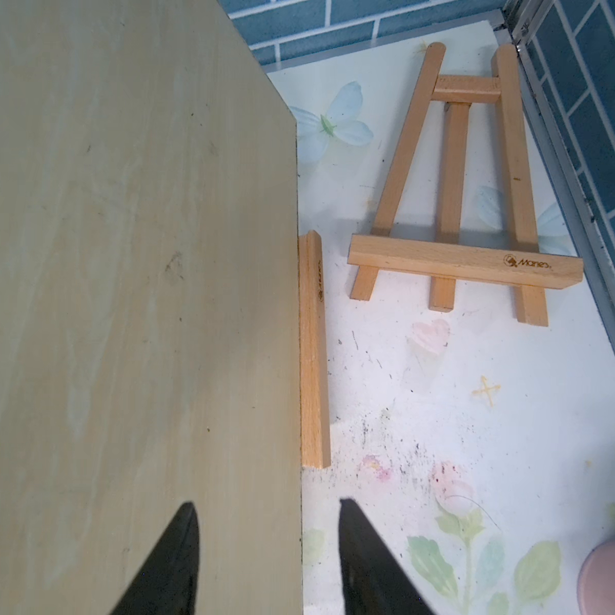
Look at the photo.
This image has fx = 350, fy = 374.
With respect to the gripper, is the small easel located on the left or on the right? right
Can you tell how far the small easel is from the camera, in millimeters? 300 mm
